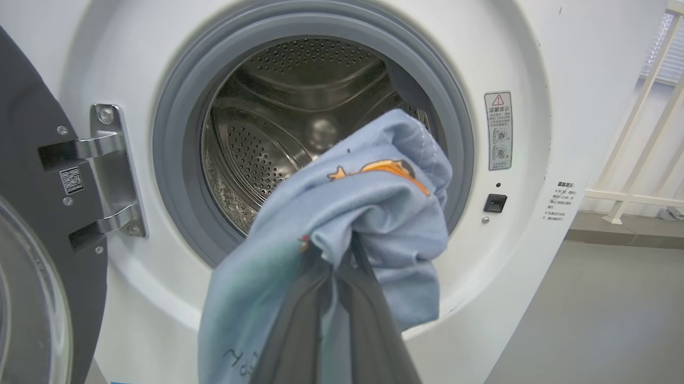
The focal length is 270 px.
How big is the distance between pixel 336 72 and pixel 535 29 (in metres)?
0.33

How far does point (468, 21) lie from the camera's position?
221 mm

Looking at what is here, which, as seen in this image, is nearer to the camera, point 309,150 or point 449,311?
point 449,311

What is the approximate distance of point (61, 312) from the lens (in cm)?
19.7

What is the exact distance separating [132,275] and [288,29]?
0.31 metres

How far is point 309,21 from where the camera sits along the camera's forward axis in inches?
8.30

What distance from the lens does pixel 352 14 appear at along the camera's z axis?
0.21m

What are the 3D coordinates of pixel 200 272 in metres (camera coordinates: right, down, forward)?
(-0.166, 0.095, 0.311)

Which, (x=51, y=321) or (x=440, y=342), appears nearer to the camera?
(x=51, y=321)

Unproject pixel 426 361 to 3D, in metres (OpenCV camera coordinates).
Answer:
(0.119, 0.241, 0.380)

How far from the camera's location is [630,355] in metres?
0.67

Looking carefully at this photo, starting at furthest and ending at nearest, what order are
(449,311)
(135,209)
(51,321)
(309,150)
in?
1. (309,150)
2. (449,311)
3. (135,209)
4. (51,321)

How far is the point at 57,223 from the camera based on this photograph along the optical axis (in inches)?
7.51

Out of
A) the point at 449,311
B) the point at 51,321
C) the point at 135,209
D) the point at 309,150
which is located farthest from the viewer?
the point at 309,150

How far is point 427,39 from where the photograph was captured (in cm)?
22.7

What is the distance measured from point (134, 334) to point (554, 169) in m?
0.52

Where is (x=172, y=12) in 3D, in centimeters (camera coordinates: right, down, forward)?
(-13.5, -14.3, 20.2)

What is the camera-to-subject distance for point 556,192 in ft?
0.92

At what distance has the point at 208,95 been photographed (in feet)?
0.80

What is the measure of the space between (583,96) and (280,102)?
464 mm

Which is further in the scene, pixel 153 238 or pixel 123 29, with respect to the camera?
pixel 153 238

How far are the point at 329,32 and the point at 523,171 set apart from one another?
0.24 metres

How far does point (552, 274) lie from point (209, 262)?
3.900 ft
